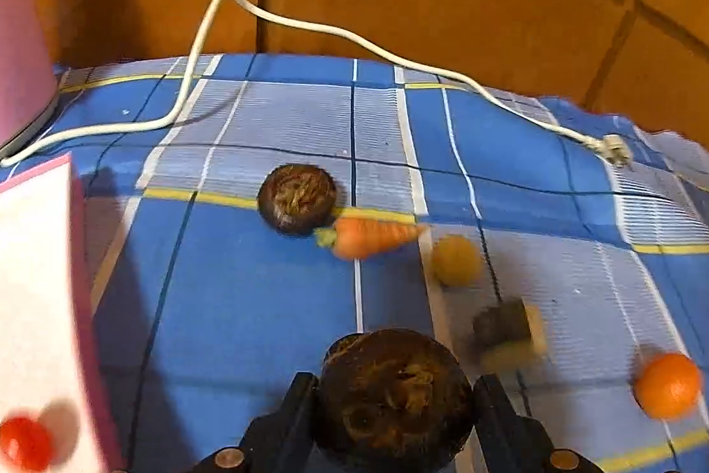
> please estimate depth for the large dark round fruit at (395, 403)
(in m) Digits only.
0.10
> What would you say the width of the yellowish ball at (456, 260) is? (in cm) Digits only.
3
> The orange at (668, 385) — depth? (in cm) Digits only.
16
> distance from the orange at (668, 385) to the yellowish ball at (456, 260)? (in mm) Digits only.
134
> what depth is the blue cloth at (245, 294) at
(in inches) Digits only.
7
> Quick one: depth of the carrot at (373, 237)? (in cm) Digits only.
20
